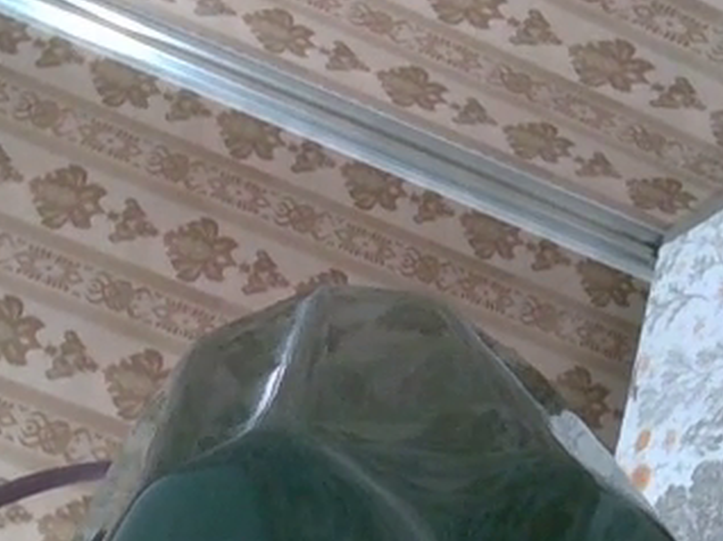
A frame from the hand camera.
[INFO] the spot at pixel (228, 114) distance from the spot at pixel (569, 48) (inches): 13.7
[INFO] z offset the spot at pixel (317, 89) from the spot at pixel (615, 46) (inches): 7.0
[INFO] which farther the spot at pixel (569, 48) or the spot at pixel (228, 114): spot at pixel (228, 114)
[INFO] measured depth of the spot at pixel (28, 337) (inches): 31.2
